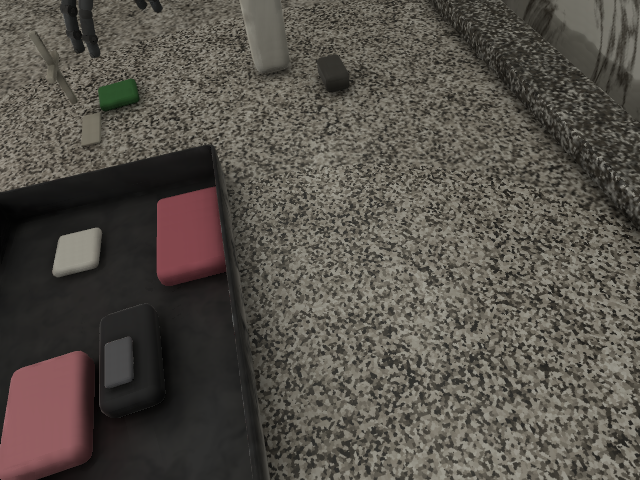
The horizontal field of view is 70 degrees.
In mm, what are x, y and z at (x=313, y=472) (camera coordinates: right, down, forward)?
(-7, 241, 476)

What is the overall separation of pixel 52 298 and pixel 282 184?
14.15 inches

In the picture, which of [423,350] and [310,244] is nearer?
[423,350]

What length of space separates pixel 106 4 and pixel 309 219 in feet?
2.971

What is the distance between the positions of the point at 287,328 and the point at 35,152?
1.971ft

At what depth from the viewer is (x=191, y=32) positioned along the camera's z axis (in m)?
1.038

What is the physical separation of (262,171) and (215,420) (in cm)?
40.3

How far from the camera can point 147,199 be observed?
2.370 feet

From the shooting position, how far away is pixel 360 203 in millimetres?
690

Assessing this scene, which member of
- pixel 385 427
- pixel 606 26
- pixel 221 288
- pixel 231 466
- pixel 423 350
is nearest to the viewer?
pixel 231 466

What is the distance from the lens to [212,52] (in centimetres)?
98.0

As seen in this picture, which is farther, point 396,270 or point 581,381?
point 396,270

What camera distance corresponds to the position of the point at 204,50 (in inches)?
38.86

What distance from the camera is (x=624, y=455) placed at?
0.460m

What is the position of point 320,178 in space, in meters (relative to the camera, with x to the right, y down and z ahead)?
(0.001, -0.097, 0.728)

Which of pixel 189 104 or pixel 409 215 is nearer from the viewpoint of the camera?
pixel 409 215

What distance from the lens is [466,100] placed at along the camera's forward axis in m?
0.811

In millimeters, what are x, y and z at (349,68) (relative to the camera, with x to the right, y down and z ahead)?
(58, -336, 900)

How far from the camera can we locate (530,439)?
477 millimetres

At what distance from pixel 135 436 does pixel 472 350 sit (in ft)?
1.259

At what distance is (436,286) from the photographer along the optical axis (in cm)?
59.4

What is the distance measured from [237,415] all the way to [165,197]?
379 millimetres

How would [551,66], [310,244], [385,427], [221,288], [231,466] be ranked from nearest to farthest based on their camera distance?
[231,466], [385,427], [221,288], [310,244], [551,66]
